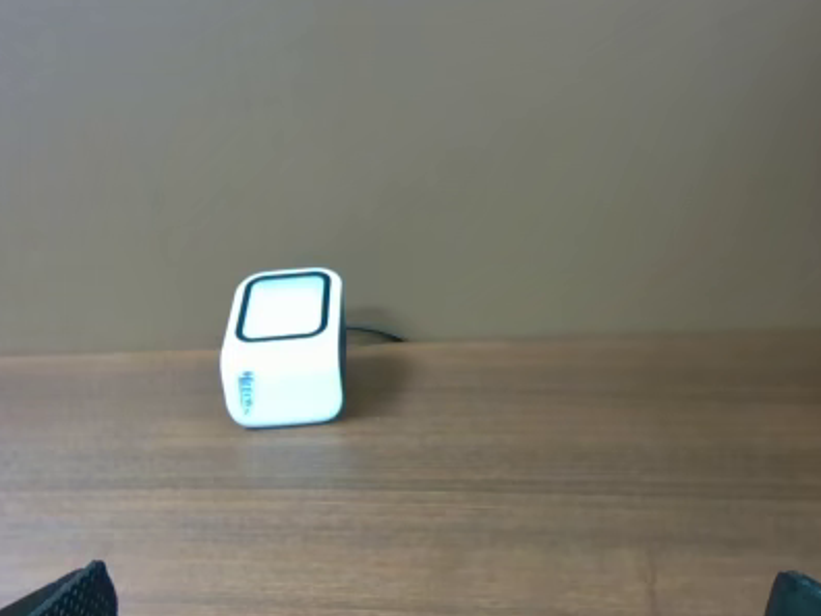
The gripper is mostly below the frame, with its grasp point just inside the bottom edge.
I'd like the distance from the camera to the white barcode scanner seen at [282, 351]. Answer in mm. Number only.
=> 503
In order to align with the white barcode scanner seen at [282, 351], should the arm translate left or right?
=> left
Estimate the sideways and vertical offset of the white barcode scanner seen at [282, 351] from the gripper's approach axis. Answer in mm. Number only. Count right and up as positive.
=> (-120, -134)
